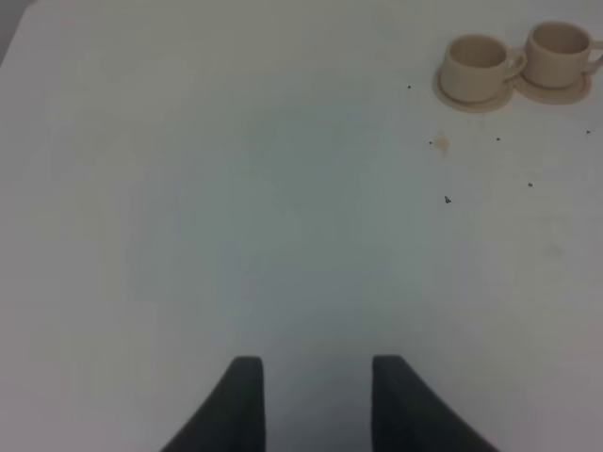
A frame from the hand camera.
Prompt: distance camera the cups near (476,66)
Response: About 516 millimetres.

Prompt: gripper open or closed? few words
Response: Open, fingers apart

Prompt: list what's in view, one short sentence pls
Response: Two tan cups on matching saucers sit on a pale tabletop with a few small dark specks, and two black gripper fingers show at the bottom.

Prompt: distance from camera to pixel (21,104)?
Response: About 540 millimetres.

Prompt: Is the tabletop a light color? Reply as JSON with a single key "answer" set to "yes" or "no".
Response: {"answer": "yes"}

